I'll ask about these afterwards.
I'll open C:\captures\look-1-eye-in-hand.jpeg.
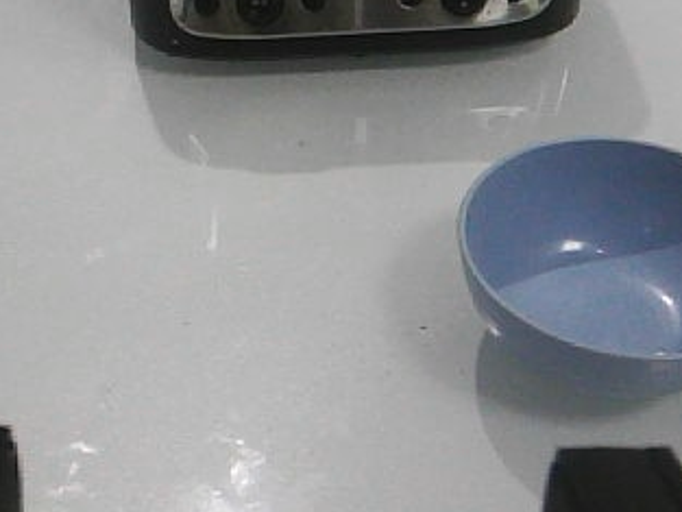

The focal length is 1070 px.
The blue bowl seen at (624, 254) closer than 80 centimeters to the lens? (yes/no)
Yes
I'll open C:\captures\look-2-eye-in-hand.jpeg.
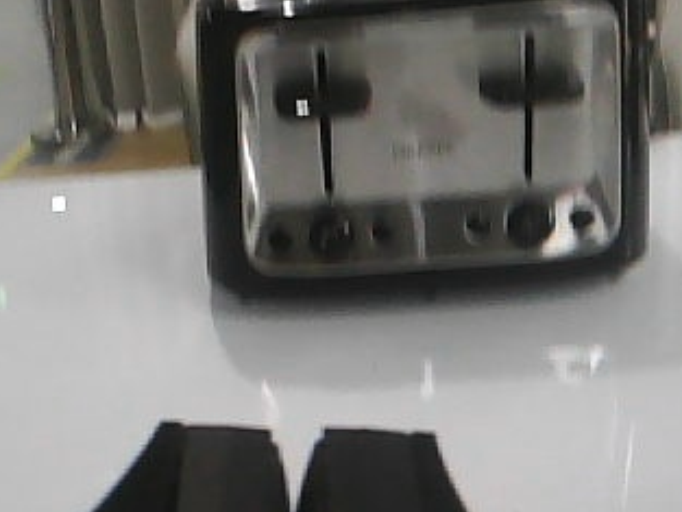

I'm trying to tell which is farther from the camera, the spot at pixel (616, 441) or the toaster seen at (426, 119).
The toaster seen at (426, 119)
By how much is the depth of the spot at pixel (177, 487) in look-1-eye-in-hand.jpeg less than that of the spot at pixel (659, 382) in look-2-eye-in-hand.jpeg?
11.2 centimeters
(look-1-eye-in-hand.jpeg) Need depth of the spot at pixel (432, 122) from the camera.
60.4 centimeters
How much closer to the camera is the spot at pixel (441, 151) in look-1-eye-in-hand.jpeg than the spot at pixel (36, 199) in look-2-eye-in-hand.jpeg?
30.1 centimeters
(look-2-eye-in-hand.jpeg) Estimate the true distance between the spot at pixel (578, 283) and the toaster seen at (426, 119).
14.5 centimeters
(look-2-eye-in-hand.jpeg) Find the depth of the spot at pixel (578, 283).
65.9 centimeters
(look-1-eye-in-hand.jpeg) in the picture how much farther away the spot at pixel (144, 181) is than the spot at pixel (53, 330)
7.7 centimeters
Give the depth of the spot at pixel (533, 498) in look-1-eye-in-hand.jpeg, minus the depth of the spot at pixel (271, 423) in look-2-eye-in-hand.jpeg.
-10.1 centimeters
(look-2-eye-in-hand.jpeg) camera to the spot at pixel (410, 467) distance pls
10.8 centimeters
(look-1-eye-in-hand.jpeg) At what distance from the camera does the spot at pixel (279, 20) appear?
61.1 centimeters
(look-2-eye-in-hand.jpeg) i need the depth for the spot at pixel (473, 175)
62.2 centimeters
